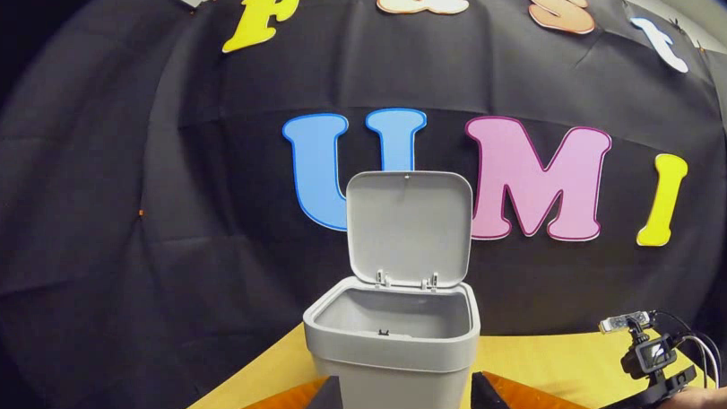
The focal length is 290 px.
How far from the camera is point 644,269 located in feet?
1.655

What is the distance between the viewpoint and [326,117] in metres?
0.648

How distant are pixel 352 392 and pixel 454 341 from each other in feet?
0.544

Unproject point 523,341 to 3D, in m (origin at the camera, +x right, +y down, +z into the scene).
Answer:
(0.434, 0.422, 0.611)

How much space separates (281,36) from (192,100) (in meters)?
0.333

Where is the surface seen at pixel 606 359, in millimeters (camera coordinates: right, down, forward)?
(611, 435, 426)

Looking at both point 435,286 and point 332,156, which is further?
point 332,156

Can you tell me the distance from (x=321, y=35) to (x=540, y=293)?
0.960m

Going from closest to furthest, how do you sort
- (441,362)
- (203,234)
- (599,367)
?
(441,362)
(599,367)
(203,234)

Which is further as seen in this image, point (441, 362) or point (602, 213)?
point (602, 213)

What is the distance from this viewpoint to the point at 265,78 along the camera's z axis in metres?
0.667

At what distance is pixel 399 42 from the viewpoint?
1.904 ft

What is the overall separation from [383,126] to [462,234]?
1.092 feet

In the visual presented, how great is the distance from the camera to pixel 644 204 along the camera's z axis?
1.569ft

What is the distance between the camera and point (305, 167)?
0.684 metres

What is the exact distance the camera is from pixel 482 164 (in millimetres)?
580

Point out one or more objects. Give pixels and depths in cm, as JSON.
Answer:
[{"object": "garbage bin", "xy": [393, 372], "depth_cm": 26.5}, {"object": "lid", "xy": [410, 227], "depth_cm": 44.8}]

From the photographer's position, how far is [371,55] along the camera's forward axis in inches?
23.61
